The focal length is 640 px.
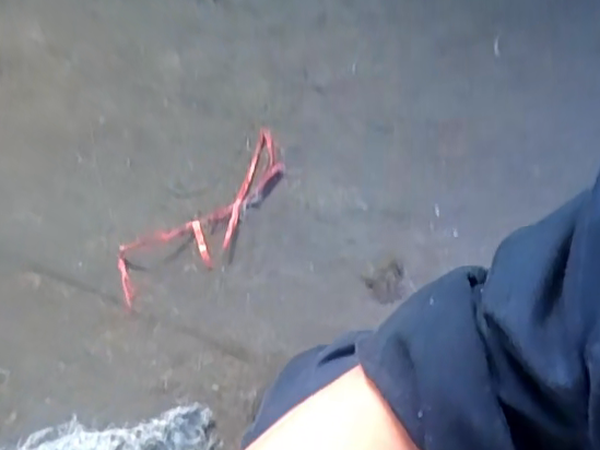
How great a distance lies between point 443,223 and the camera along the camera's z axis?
0.948 metres

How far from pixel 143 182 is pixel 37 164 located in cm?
18.5

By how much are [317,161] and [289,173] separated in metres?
0.050

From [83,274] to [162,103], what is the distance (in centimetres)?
35.0

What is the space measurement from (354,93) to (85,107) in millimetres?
470

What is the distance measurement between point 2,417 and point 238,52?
2.292 ft

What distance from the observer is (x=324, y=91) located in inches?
42.94

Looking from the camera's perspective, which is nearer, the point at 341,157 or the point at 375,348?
the point at 375,348

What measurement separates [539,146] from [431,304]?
0.687m

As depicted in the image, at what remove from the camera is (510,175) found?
3.230 feet

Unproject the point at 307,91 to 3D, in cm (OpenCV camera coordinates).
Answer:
(1.3, -23.1, 110.4)

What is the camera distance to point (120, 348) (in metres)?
0.910

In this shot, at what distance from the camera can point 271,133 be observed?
3.557 feet

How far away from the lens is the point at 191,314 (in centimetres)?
91.0

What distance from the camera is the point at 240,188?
39.76 inches

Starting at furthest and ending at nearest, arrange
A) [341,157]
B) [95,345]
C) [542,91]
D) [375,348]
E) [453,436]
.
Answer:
1. [341,157]
2. [95,345]
3. [542,91]
4. [375,348]
5. [453,436]

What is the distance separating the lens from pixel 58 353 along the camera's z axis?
3.032 feet

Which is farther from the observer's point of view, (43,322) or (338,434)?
(43,322)

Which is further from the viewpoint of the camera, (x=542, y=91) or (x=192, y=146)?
(x=192, y=146)

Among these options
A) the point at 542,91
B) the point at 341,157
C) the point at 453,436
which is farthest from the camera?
the point at 341,157

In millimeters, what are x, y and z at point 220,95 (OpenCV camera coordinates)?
(-143, -232, 1157)

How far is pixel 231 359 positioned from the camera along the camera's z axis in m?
0.882

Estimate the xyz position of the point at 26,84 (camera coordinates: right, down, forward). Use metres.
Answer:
(-0.531, -0.273, 1.277)
